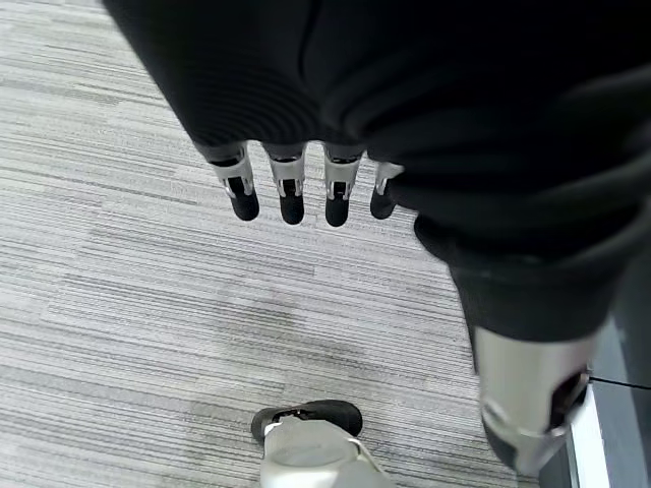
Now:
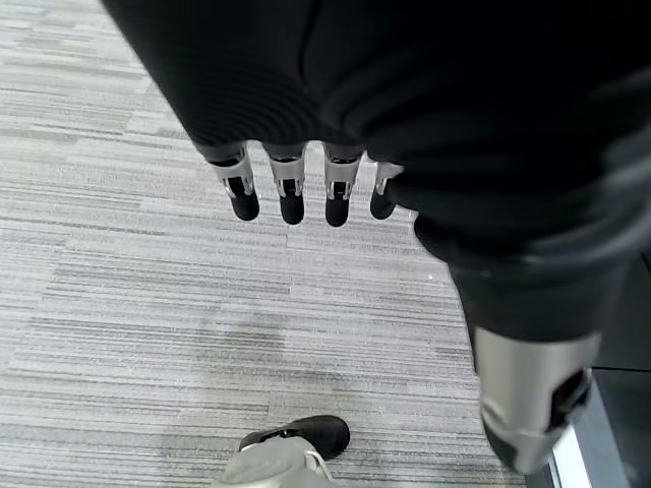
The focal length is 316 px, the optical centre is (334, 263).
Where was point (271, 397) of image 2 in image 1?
[287, 375]
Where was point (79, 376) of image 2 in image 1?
[107, 334]
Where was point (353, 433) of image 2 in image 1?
[366, 422]
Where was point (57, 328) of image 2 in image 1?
[89, 286]
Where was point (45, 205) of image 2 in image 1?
[85, 165]
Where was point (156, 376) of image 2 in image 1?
[178, 342]
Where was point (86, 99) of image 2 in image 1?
[130, 61]
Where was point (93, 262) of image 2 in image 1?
[126, 226]
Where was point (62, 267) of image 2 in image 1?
[98, 228]
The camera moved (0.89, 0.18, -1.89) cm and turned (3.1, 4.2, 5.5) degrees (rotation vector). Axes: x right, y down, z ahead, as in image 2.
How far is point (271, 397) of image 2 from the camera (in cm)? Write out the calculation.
Same point in image 1: (287, 375)
Lens distortion: small
Corrected for the turn = (287, 375) rotated by (-3.1, -4.2, -5.5) degrees = (274, 401)
Disparity in y = 401 - 397 = 4 px, too small to triangulate
Depth: about 58.2 cm
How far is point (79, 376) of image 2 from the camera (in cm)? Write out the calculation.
Same point in image 1: (107, 334)
Lens distortion: small
Corrected for the turn = (107, 334) rotated by (-3.1, -4.2, -5.5) degrees = (75, 381)
Disparity in y = 381 - 376 = 5 px, too small to triangulate
Depth: about 55.4 cm
